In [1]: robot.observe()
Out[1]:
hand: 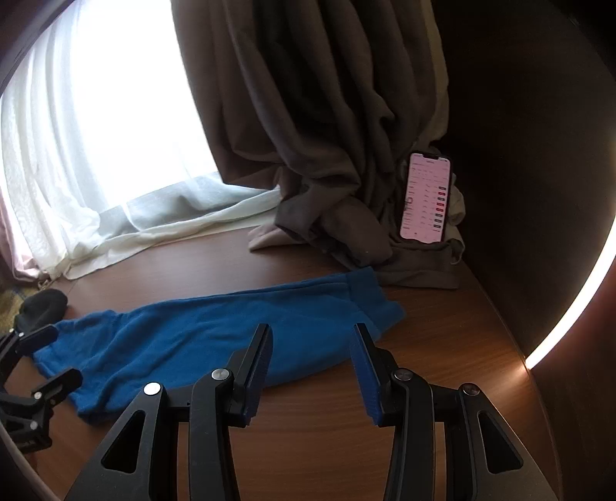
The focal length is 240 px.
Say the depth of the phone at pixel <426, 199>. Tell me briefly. About 32.2 cm.
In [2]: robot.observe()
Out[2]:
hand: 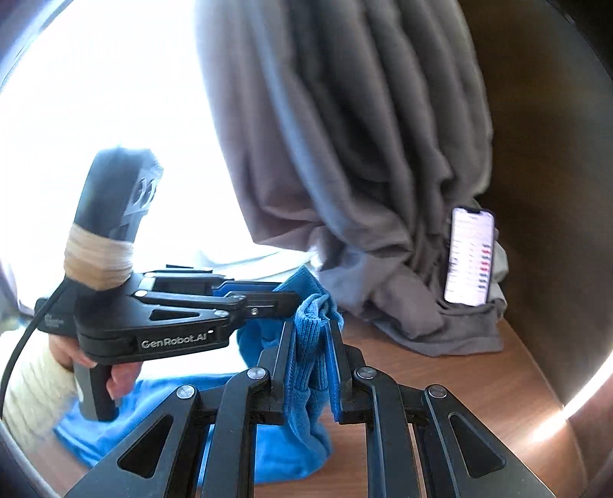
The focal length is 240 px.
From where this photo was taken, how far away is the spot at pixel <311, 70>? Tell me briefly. I'd say 16.5 cm.
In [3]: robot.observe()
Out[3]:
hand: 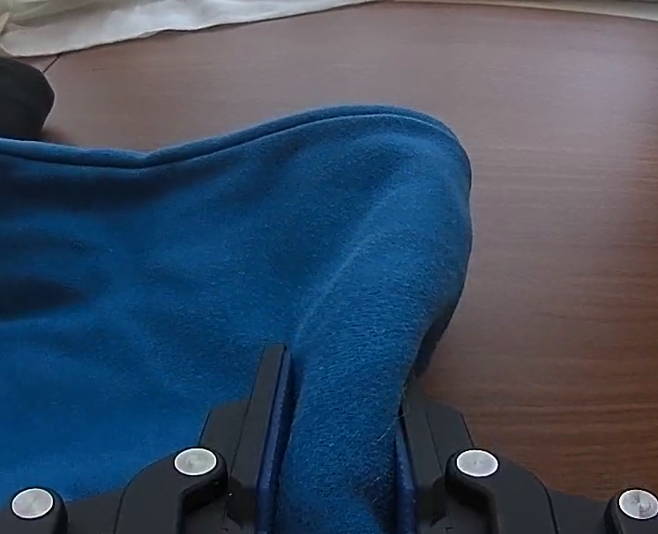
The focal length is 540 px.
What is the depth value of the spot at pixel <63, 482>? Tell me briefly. Roughly 14.1 cm.
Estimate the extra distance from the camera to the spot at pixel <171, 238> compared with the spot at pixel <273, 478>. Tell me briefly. 8.9 cm, approximately.
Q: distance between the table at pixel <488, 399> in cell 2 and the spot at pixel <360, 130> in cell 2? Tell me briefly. Just about 33.5 cm.
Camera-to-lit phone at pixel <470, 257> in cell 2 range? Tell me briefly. Around 28.3 cm.
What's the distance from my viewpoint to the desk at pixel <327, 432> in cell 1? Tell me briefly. Roughly 18.4 cm.
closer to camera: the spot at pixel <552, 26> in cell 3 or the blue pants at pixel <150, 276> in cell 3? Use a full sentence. The blue pants at pixel <150, 276> in cell 3 is nearer the lens.
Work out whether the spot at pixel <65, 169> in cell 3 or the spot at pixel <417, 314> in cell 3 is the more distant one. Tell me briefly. My answer is the spot at pixel <65, 169> in cell 3.
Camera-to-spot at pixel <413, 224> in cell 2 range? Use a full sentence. The spot at pixel <413, 224> in cell 2 sits about 25.3 cm away.
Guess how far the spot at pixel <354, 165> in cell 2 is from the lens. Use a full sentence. The camera is 23.1 cm from the spot at pixel <354, 165> in cell 2.
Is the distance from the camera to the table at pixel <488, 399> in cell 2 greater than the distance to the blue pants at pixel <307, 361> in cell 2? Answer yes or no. Yes.
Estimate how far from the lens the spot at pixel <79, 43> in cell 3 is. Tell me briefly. The depth is 45.9 cm.
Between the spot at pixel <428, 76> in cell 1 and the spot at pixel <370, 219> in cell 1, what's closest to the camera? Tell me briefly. The spot at pixel <428, 76> in cell 1 is closest.
